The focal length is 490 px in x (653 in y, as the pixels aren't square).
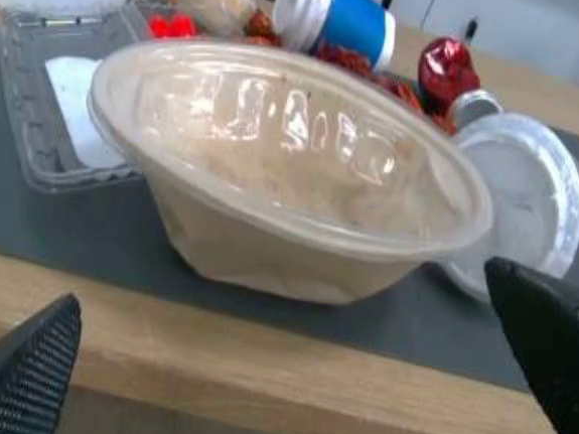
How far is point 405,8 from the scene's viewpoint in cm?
287.6

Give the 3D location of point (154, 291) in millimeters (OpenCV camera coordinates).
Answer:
(-66, 28, 236)

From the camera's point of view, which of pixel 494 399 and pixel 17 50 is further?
pixel 17 50

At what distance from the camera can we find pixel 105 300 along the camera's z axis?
222 millimetres

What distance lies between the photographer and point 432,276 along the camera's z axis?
1.043ft

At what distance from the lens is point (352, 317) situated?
268 millimetres

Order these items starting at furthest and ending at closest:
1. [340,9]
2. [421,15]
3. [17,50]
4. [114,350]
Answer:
[421,15], [340,9], [17,50], [114,350]

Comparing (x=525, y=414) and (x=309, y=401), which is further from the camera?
(x=525, y=414)

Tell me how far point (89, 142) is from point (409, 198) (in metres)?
0.196

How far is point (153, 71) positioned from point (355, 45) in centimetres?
30.4

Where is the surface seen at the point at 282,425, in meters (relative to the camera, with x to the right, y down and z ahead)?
(-0.003, 0.072, 0.222)

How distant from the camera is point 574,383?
0.301ft

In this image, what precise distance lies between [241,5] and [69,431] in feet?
2.559

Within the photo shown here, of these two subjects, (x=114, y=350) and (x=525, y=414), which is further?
(x=525, y=414)

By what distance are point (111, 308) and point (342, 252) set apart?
109 mm

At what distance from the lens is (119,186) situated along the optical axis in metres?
0.284

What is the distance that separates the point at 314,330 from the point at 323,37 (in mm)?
308

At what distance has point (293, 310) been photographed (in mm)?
258

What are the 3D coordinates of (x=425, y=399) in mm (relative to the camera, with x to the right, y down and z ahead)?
(66, 67, 242)

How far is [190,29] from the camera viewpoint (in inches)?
16.89

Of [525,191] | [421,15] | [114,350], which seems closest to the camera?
[114,350]

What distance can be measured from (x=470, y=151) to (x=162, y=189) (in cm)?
18.1

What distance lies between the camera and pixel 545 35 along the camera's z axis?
303.5 cm
